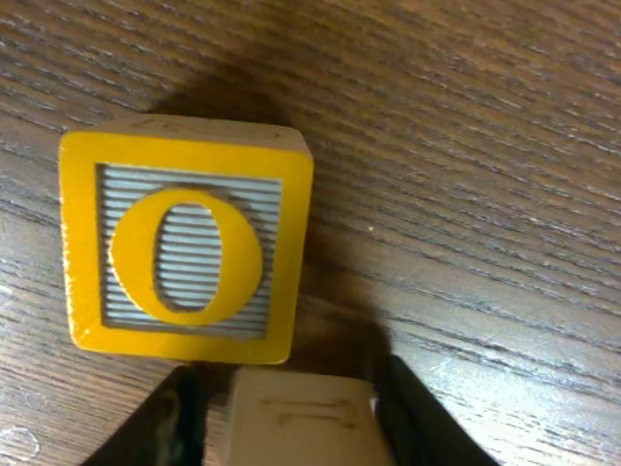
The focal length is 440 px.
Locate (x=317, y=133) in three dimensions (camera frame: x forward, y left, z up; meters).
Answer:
(0.081, -0.001, 0.018)

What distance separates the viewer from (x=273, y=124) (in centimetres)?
8.1

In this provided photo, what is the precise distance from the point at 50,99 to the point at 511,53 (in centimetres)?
8.3

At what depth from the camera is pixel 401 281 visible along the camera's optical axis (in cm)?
9.2

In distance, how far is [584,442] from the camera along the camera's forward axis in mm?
108

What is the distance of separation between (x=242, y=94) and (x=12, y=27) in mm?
42

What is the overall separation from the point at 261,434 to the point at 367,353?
3.3cm

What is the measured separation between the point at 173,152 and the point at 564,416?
0.11 m

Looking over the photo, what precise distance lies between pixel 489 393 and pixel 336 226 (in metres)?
0.05

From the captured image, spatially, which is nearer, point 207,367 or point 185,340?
point 185,340

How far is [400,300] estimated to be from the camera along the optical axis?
0.09 m

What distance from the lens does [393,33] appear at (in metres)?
0.08

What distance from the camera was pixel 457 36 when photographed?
0.08 metres

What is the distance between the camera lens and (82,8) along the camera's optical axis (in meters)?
0.07

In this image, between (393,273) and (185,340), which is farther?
(393,273)

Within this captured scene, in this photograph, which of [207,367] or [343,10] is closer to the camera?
[343,10]

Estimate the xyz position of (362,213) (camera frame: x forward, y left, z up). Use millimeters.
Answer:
(87, -10, 4)

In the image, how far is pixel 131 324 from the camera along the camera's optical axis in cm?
6.0

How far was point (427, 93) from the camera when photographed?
0.08 meters

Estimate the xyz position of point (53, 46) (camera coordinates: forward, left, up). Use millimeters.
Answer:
(74, 45, 33)
